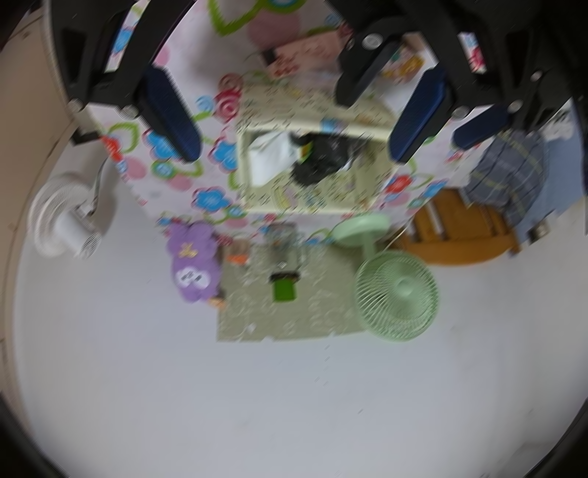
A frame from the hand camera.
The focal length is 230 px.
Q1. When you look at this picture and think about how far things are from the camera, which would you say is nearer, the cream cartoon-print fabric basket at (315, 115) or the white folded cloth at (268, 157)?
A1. The cream cartoon-print fabric basket.

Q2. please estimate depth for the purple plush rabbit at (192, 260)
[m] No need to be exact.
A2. 0.50 meters.

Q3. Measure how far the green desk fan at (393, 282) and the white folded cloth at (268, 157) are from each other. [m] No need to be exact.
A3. 0.36 meters.

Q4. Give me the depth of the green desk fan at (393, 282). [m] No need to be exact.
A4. 0.44 meters.

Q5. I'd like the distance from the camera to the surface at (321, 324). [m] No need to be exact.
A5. 0.60 meters.

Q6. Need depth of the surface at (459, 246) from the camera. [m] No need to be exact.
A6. 0.75 meters.

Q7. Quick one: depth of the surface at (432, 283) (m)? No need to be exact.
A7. 0.46 meters.

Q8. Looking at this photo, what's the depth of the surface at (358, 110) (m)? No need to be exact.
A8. 0.23 meters.

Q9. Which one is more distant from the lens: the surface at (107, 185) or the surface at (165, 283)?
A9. The surface at (107, 185).

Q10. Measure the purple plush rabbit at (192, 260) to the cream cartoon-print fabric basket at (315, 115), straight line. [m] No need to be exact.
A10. 0.44 meters.

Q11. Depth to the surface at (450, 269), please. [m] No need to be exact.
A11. 0.72 meters.

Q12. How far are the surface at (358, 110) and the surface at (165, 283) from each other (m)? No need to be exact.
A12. 0.65 meters.

